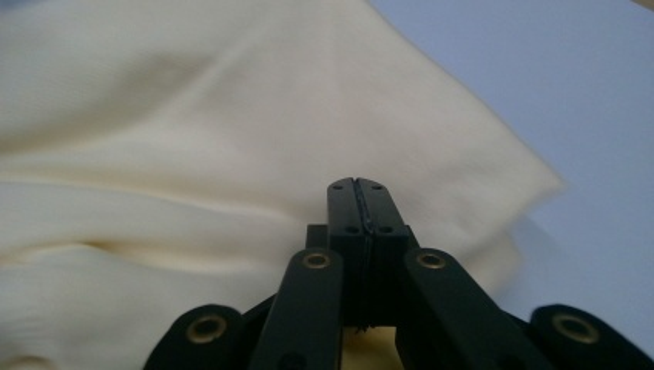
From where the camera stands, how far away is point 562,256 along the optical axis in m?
0.133

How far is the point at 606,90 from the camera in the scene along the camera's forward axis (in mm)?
198

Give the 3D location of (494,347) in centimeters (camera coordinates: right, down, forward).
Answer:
(2.4, 2.3, 4.7)

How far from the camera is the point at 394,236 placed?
7.2cm

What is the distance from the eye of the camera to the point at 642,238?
0.141m

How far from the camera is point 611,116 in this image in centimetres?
18.5

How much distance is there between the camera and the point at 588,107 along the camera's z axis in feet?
0.617

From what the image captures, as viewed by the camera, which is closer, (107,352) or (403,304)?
(403,304)

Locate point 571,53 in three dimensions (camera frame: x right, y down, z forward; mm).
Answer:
(160, -86, 218)

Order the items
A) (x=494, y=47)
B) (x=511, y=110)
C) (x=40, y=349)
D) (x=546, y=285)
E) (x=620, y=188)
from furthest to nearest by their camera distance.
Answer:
(x=494, y=47) > (x=511, y=110) > (x=620, y=188) > (x=546, y=285) > (x=40, y=349)

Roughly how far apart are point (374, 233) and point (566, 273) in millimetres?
102

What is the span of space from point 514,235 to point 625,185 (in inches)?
2.78

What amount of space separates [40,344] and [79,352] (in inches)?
0.39

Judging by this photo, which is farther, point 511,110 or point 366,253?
point 511,110

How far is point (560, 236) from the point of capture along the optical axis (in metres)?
0.138

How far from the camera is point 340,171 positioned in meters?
0.139

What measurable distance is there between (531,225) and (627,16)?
23.3 centimetres

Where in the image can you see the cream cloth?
(232,116)
